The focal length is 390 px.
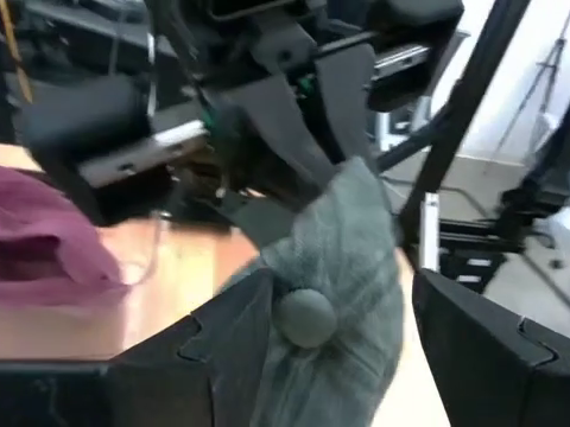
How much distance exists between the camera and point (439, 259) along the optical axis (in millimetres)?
780

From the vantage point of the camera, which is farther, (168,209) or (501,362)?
(168,209)

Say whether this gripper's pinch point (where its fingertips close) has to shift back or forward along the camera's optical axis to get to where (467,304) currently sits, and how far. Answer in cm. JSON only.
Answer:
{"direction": "back", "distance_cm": 3.1}

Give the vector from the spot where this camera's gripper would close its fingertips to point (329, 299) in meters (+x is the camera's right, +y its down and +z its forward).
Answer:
(-0.004, 0.006, 0.006)

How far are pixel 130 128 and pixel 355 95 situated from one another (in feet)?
0.309

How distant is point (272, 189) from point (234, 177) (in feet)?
0.059

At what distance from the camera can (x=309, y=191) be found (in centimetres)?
16.0

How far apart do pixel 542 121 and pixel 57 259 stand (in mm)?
2839

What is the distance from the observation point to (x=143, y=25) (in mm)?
1126

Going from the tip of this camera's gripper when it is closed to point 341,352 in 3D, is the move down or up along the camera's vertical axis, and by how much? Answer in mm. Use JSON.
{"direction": "down", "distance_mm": 22}

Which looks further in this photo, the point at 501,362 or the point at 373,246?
the point at 373,246

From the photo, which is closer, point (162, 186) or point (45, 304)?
point (162, 186)

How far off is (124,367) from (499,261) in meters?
0.867

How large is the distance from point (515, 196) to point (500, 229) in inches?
3.01

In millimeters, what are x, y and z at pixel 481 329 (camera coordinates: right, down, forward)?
(36, 21, 68)

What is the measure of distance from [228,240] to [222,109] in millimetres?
489

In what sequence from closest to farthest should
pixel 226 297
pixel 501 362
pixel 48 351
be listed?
pixel 501 362, pixel 226 297, pixel 48 351

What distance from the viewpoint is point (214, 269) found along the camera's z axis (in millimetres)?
565

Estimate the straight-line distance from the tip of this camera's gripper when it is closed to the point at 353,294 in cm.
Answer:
0.9

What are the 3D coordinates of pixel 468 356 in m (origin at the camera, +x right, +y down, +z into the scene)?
(0.036, 0.028, 0.073)

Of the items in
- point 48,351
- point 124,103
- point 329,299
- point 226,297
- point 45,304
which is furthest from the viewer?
point 48,351

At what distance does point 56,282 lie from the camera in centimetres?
33.4

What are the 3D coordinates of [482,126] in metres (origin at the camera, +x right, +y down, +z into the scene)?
(1.377, -0.608, 2.579)

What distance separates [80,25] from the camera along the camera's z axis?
105.6 cm

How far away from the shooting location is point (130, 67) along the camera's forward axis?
3.469ft

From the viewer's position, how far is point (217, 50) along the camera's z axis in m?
0.169

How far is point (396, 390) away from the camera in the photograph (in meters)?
0.450
